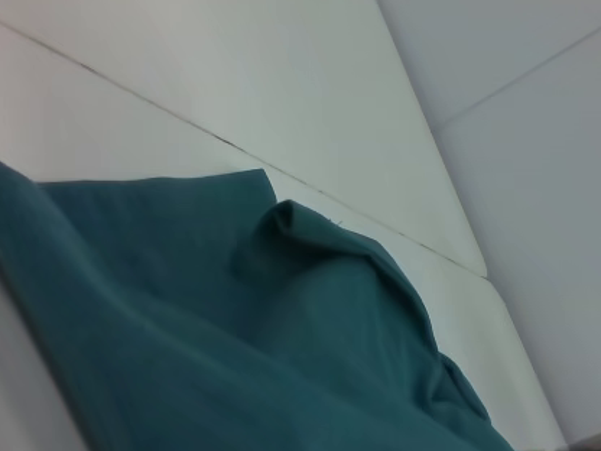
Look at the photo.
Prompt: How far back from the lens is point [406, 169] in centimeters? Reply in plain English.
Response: Looking through the camera, point [406, 169] is about 83.4 centimeters away.

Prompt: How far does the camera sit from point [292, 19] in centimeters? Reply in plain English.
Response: From the lens, point [292, 19] is about 76.1 centimeters away.

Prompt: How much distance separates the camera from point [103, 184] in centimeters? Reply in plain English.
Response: The estimated depth of point [103, 184] from the camera is 39.9 centimeters.

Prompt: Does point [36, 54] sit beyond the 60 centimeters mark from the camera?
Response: No.

